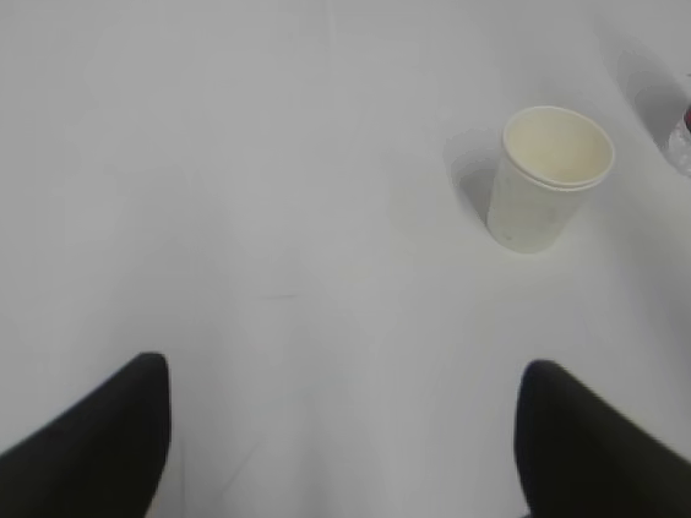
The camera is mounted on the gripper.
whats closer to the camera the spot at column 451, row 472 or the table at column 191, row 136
Looks like the spot at column 451, row 472.
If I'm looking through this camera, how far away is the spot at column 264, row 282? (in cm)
That's 41.1 cm.
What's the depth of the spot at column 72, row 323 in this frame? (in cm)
Around 38.8 cm.
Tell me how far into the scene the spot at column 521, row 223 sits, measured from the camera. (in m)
The spot at column 521, row 223 sits about 0.407 m away.
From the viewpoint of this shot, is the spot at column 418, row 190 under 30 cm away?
no
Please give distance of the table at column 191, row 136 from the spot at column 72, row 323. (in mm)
186 mm
